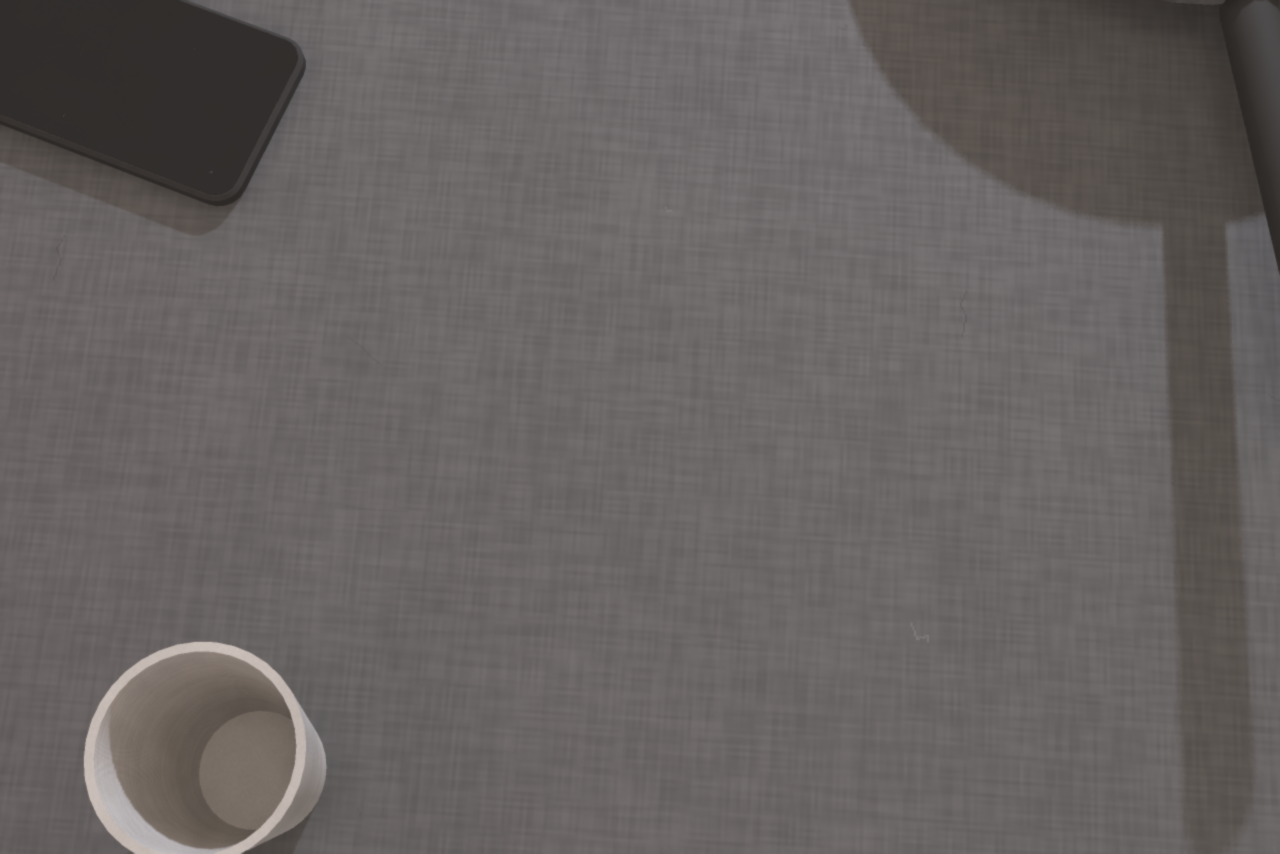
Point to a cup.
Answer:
[201,753]

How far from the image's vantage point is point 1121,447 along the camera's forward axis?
0.61 m

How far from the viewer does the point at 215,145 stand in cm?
63.9

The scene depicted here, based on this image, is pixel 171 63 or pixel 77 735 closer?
pixel 77 735

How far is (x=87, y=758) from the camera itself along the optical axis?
0.50 m

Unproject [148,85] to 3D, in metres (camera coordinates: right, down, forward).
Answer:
(-0.197, -0.137, 0.646)

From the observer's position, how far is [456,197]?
2.107 feet

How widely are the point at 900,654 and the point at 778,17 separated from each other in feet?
0.87

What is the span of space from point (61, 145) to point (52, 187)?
17 mm

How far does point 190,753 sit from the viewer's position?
0.57 meters

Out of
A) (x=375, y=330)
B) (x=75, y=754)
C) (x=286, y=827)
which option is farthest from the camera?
(x=375, y=330)

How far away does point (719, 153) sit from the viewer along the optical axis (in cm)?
64.8

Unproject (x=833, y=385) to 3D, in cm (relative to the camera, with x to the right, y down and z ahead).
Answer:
(7.4, -1.6, 62.2)

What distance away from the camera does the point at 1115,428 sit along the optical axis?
2.025ft

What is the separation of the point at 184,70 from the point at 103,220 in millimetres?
69

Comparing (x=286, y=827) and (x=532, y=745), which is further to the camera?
(x=532, y=745)

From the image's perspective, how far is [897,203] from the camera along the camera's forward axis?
0.64 meters

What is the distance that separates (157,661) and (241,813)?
96 millimetres
